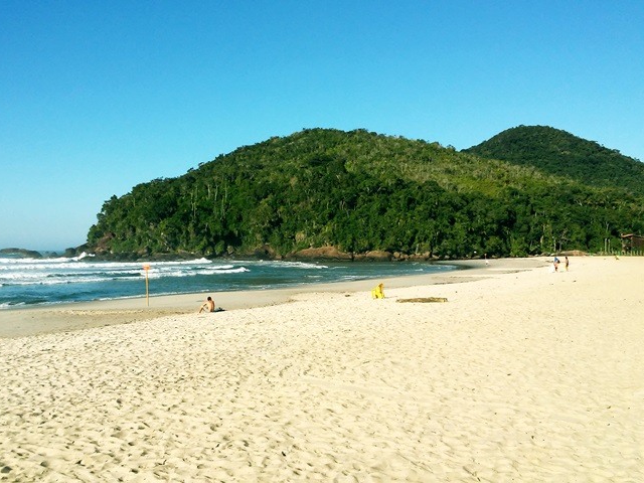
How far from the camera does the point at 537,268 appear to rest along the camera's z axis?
50223mm

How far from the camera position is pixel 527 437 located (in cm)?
569

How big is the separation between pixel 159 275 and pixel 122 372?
39.0 metres

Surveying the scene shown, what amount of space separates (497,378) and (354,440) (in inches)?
136

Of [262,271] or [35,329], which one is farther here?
[262,271]

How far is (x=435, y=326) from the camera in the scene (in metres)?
13.0

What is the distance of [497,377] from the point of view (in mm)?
8040

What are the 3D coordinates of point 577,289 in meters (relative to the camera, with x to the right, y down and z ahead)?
(11.47, 2.16, 22.71)

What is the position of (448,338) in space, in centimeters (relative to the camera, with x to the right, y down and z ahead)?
(286, 222, 1132)

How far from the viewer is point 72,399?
6903mm

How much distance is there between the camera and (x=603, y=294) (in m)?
20.3

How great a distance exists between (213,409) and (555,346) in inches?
289

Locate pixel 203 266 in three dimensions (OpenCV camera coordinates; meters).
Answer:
(-16.06, 3.36, 65.63)

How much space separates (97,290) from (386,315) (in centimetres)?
2284

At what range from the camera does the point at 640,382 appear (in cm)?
777

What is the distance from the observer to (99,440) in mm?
5391

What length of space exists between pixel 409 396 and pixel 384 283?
92.6 feet

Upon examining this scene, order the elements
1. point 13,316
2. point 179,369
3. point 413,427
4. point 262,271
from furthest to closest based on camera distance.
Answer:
point 262,271 > point 13,316 > point 179,369 > point 413,427

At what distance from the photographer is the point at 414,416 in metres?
6.30

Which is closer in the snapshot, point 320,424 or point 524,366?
point 320,424

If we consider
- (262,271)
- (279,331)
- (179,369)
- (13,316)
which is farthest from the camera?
(262,271)

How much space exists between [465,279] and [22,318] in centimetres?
2937
